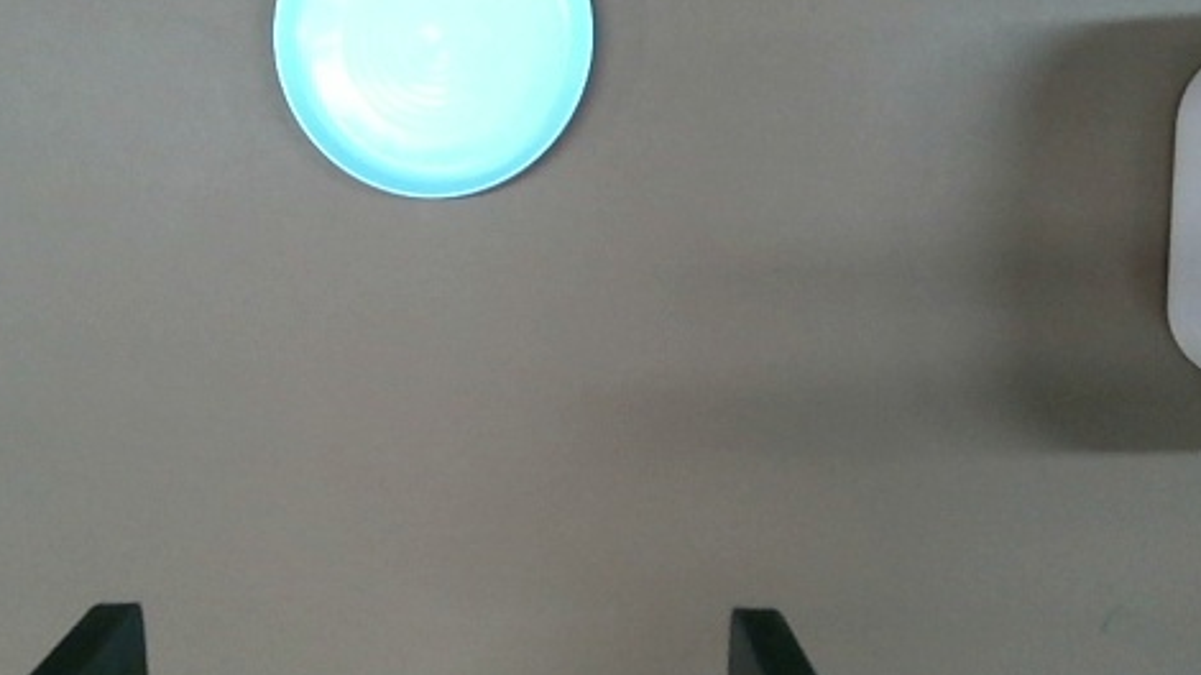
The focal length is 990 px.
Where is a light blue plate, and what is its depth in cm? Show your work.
Pixel: (430, 8)
Edge pixels: (274, 33), (591, 33)
Size in the image = 591 - 274 = 317 px
Real size ≈ 18.5 cm
Distance = focal length × real size / size in the image = 990 × 18.5 / 317 = 57.8 cm
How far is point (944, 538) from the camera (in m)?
0.614
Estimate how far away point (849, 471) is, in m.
0.612
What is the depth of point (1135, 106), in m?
0.573
